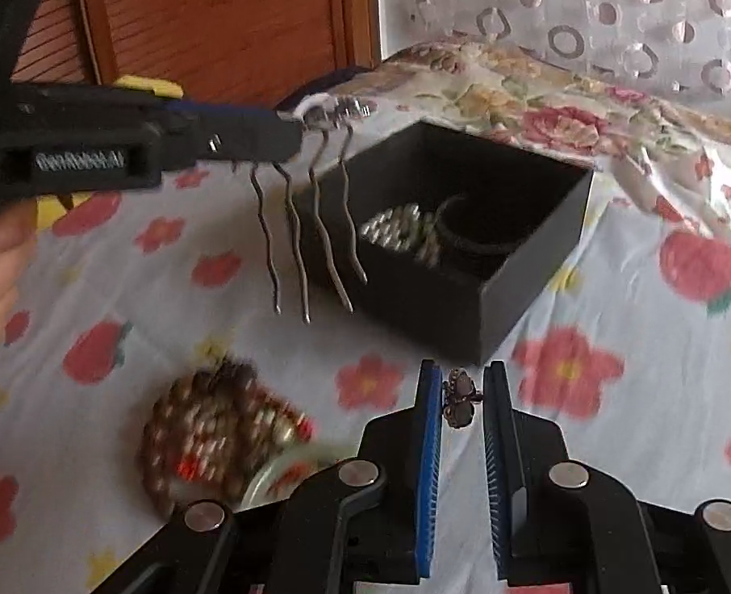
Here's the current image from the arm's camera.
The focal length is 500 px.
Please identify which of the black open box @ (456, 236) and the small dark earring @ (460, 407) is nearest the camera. the small dark earring
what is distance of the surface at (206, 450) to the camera 21.5 cm
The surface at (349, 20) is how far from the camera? 126.4 cm
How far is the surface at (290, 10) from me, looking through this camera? 108.2 cm
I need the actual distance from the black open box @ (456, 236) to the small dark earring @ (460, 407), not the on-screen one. 17.9 cm
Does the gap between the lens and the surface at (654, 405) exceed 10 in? nope
